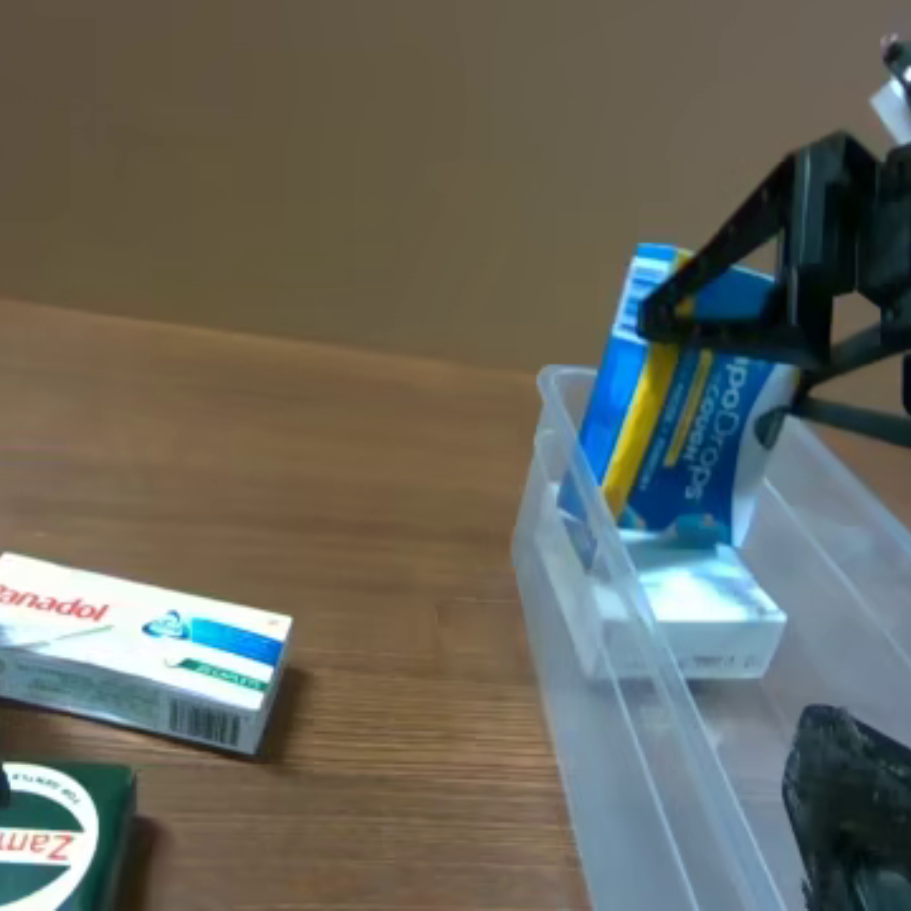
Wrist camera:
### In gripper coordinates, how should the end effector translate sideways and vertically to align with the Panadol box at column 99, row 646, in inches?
left: 4.1 / down: 4.5

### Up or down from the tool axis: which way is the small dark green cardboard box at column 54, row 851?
down

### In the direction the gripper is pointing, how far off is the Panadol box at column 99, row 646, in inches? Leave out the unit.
6.2

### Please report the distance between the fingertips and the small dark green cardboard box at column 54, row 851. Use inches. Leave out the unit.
6.9

